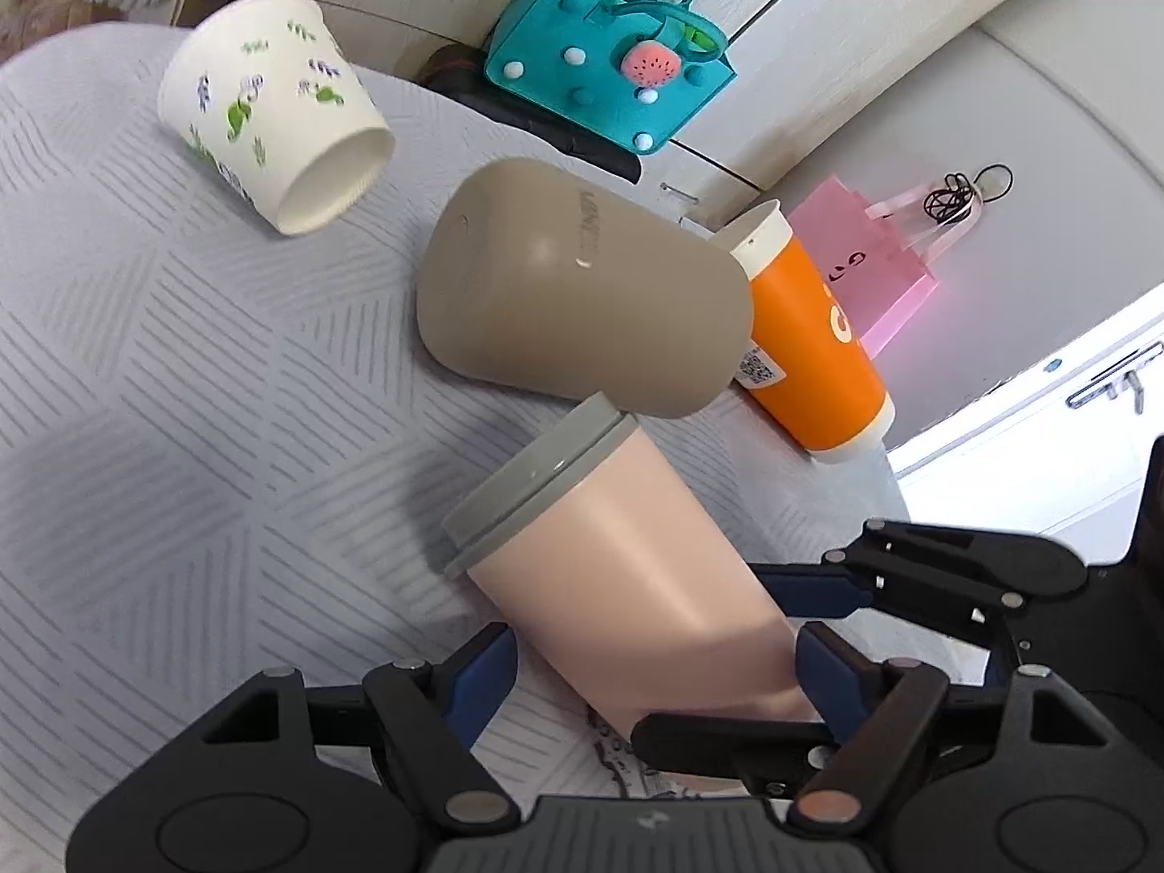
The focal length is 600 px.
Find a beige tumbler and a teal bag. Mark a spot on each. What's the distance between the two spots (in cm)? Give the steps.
Beige tumbler: at (586, 539), depth ≈ 13.3 cm
Teal bag: at (630, 69), depth ≈ 61.5 cm
Offset across the image ≈ 54.8 cm
Depth offset = 61.5 − 13.3 = 48.2 cm
Total distance = √(offset across the image² + depth offset²) = √(54.8² + 48.2²) = 73.0 cm
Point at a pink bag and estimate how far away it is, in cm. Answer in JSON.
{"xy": [880, 282], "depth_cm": 87.9}
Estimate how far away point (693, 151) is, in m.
1.021
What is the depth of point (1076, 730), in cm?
7.3
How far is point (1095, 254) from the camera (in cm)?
66.4
